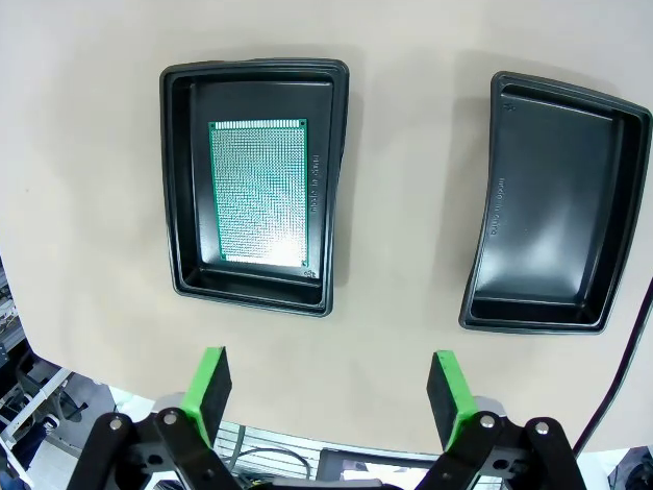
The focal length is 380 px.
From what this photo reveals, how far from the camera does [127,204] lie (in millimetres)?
319

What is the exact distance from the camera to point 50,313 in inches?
15.88

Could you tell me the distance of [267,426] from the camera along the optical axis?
396 millimetres

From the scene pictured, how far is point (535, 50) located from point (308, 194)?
0.682 feet

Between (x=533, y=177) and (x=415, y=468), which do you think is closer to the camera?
(x=533, y=177)

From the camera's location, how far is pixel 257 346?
351mm

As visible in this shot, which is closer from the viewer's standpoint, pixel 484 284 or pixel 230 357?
pixel 484 284

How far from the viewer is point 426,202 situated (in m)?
0.274

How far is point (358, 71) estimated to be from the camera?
0.247 m

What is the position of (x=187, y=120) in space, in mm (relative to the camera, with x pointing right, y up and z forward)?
(-110, 100, 274)

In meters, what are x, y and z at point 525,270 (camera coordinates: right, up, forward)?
(0.164, -0.020, 0.277)

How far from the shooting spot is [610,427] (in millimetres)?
322

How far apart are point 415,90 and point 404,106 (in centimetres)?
1.5

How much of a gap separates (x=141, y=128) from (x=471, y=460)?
0.329 metres

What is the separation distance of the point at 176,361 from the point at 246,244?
0.178 meters

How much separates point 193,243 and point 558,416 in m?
0.420

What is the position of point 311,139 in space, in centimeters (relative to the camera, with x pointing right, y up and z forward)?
(-1.1, 7.9, 27.0)

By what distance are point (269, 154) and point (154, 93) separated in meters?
0.117

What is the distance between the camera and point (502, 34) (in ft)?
0.714

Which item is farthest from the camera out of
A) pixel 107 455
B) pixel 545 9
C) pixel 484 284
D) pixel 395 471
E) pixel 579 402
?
pixel 395 471

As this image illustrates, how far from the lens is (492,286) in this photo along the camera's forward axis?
286 millimetres

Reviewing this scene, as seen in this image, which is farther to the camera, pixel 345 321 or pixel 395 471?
pixel 395 471

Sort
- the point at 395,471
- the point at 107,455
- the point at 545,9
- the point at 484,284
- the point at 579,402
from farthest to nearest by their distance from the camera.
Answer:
the point at 395,471 > the point at 579,402 > the point at 484,284 > the point at 545,9 > the point at 107,455
